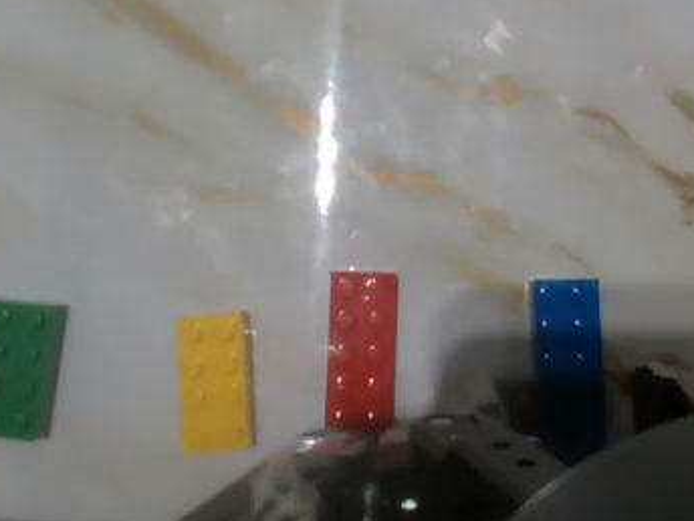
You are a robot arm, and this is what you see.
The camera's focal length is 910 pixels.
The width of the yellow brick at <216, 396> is 17 millimetres.
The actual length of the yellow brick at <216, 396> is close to 32 millimetres.
